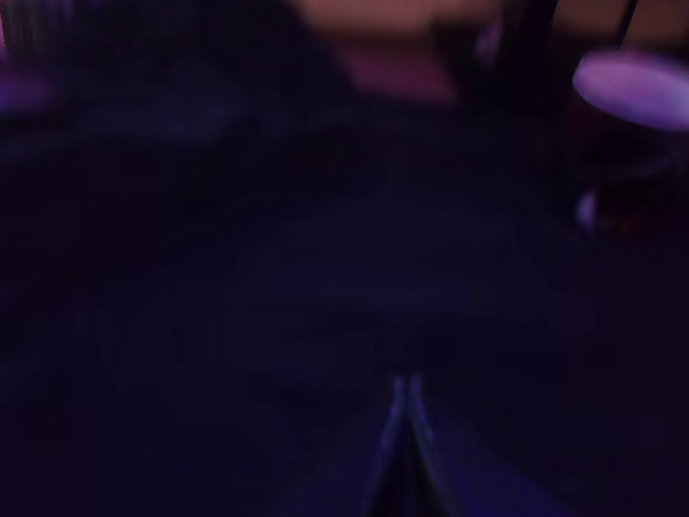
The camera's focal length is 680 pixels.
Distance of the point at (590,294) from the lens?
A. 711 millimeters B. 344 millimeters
B. 344 millimeters
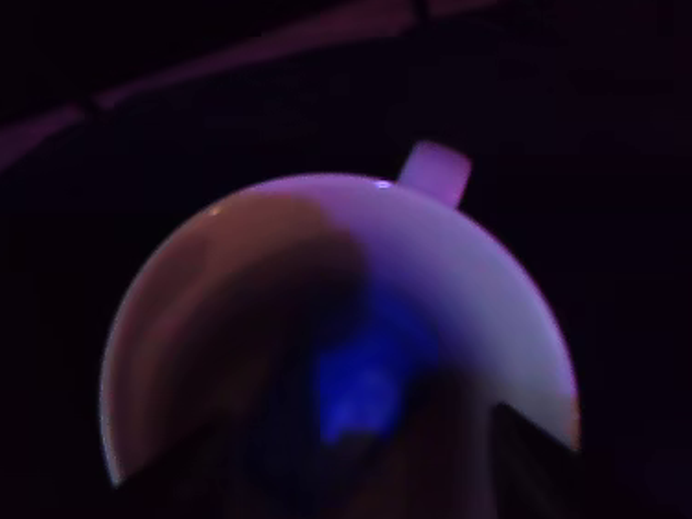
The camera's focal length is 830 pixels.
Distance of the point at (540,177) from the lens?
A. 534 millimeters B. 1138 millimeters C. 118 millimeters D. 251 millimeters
D. 251 millimeters
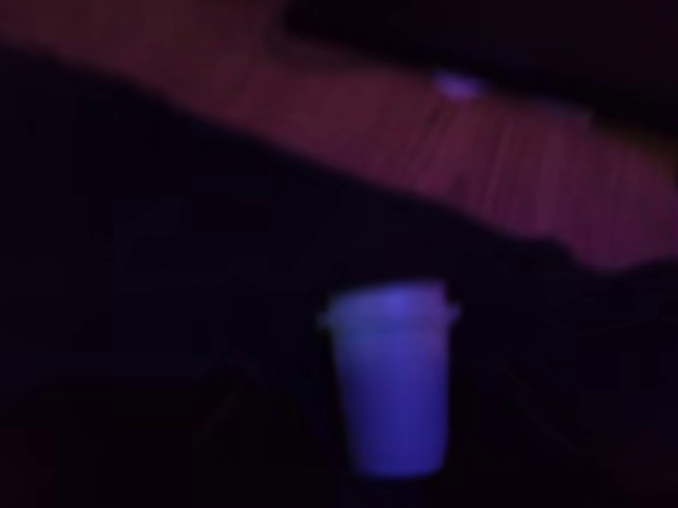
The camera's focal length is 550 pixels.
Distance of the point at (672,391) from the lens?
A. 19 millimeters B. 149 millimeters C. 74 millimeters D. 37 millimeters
B. 149 millimeters
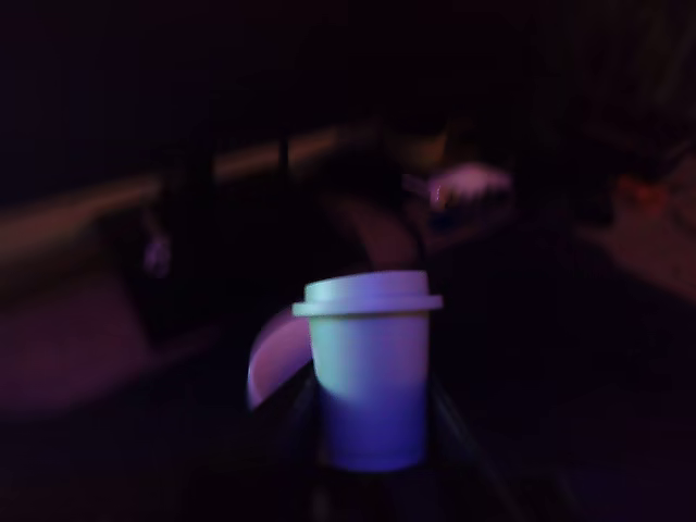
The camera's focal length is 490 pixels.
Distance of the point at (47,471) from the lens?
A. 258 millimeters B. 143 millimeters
A. 258 millimeters
